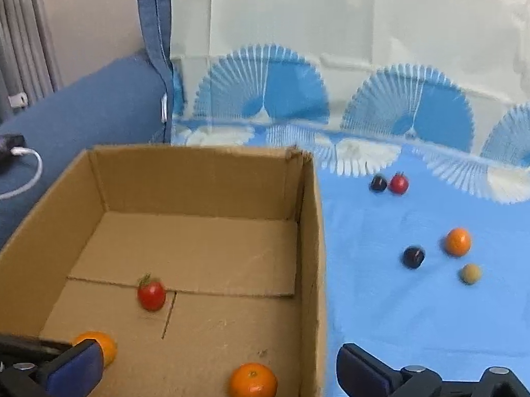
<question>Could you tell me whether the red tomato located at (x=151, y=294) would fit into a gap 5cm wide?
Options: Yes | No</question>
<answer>Yes</answer>
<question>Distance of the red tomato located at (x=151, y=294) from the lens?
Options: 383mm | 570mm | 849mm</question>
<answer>383mm</answer>
